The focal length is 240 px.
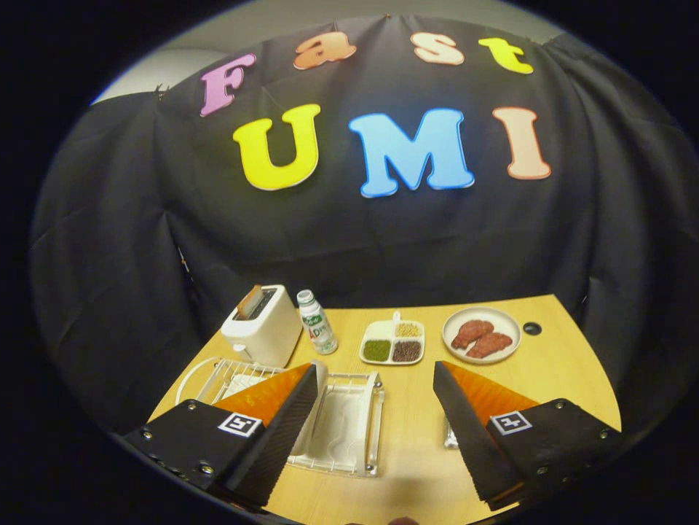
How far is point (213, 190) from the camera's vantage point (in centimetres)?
74.6

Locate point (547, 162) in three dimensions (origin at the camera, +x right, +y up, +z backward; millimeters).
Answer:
(636, 398, -516)

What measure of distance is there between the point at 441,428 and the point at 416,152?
0.789 m

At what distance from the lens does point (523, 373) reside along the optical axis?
36.0 cm

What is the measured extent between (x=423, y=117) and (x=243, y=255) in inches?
32.07

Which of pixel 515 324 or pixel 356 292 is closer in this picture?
pixel 515 324

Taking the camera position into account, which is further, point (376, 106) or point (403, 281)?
point (403, 281)

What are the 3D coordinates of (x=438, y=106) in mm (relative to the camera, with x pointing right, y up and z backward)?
(247, 554, -538)

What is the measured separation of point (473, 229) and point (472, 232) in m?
0.014

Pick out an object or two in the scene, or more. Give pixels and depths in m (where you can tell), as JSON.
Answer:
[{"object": "round dish", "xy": [482, 335], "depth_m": 0.498}, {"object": "table", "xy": [563, 379], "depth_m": 0.291}, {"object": "small bottle", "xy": [316, 322], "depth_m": 0.524}, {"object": "plate", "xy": [320, 375]}, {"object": "rack", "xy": [344, 430], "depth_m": 0.328}, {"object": "white toaster", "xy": [263, 324], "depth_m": 0.491}]

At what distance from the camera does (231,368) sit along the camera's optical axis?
51.9 cm

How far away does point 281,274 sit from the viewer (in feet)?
2.825

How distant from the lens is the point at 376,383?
0.375 meters

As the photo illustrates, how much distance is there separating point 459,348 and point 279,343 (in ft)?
1.426

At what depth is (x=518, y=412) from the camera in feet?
0.187

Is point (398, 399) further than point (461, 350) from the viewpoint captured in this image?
No

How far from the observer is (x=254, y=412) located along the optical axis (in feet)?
0.262

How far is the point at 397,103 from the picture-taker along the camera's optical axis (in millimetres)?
560
